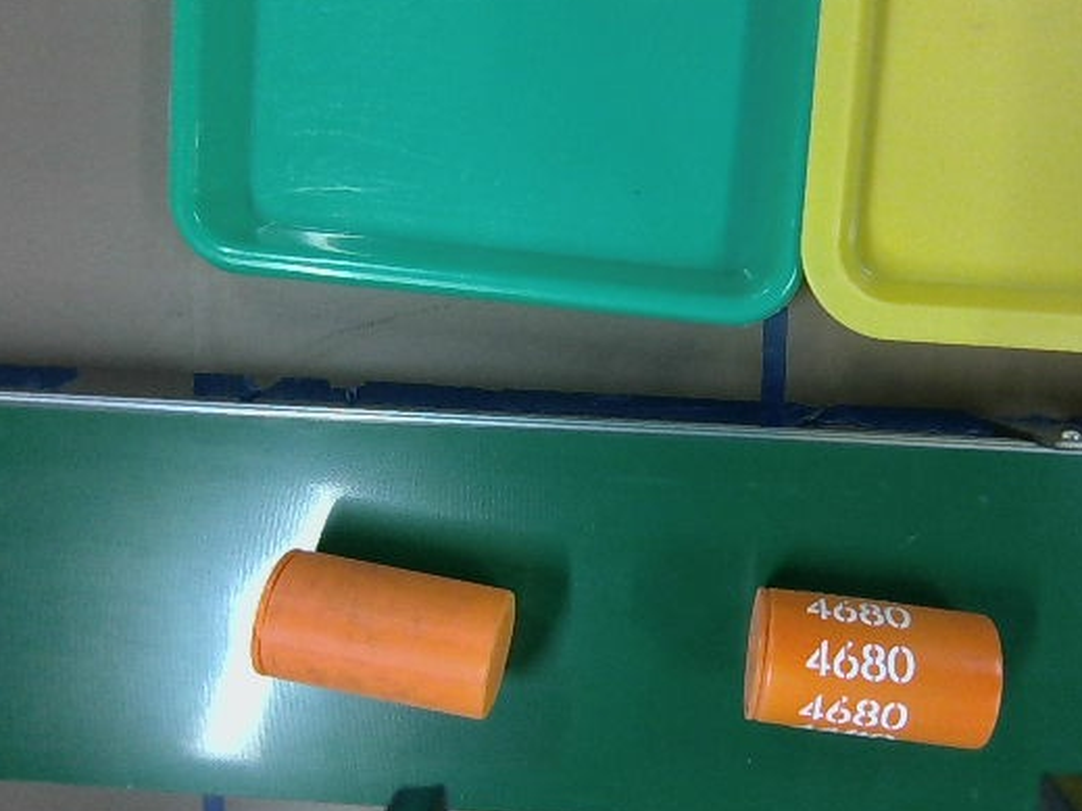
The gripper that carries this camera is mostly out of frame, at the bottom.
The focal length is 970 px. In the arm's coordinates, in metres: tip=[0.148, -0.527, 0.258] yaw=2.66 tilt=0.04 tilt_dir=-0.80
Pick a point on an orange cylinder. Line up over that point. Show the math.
Orange cylinder: at (342, 624)
Where the gripper would land: (718, 561)
Error right in the picture ≈ -0.126 m
Error up in the picture ≈ -0.014 m
Picture right, in the arm's axes = (cos(yaw), sin(yaw)) = (cos(2.66), sin(2.66)) = (-0.886, 0.463)
Picture up, in the arm's axes = (-sin(yaw), cos(yaw)) = (-0.463, -0.886)
Move = error right * picture right + error up * picture up = -0.126 * (-0.886, 0.463) + (-0.014) * (-0.463, -0.886) = (0.118, -0.046) m
Goal = tip + move = (0.148, -0.527) + (0.118, -0.046) = (0.266, -0.573) m
Length of the move = sqrt(0.118^2 + (-0.046)^2) = 0.127 m
Already lined up (within 0.02 m)? 0.127 >= 0.02, so no
